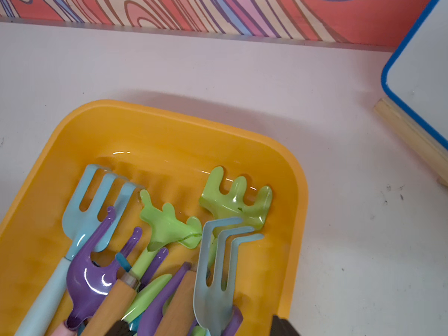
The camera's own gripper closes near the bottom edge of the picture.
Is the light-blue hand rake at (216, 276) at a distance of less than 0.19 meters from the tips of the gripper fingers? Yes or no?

yes

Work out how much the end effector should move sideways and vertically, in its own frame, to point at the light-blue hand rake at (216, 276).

right by 0.010 meters; down by 0.073 meters

